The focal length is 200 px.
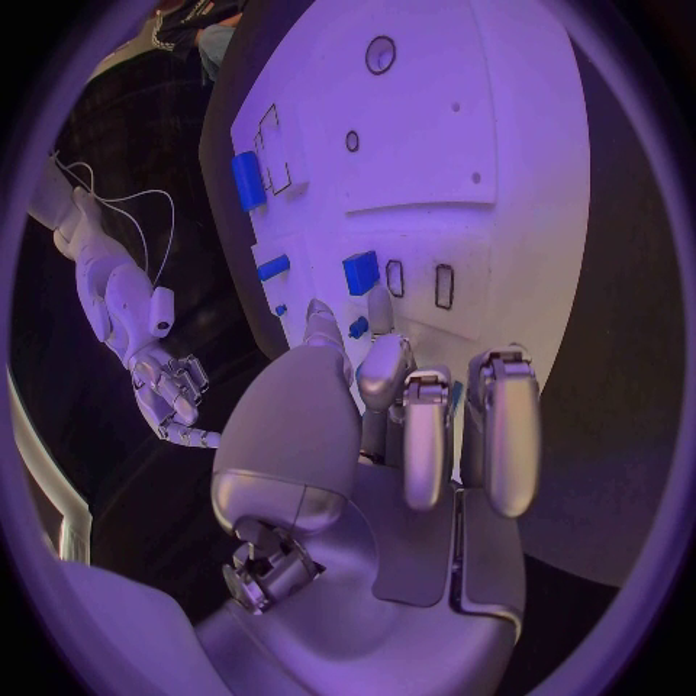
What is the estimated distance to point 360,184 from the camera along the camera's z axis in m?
0.125

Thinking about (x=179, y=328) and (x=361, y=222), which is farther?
(x=179, y=328)

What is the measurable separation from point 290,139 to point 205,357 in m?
1.011

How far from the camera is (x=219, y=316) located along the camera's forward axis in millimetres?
858

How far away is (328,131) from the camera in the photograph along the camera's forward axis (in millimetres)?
117

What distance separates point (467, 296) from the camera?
0.112 m

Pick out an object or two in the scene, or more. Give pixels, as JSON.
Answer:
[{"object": "board", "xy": [479, 131]}]

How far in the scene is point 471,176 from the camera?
77mm

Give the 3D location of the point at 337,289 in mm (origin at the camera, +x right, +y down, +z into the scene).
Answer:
(-15, -51, 210)

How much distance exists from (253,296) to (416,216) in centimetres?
45.7

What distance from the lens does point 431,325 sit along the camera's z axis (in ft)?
0.463

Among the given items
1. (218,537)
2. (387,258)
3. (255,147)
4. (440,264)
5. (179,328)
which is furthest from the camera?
(179,328)

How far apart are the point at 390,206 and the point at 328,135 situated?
7.0 cm

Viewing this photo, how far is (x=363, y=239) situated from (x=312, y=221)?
0.234ft

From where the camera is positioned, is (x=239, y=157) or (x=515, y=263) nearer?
(x=515, y=263)

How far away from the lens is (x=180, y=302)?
2.317 feet

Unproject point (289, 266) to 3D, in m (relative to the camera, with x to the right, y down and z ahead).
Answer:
(-0.078, -0.082, 0.233)

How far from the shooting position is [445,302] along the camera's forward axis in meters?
0.124
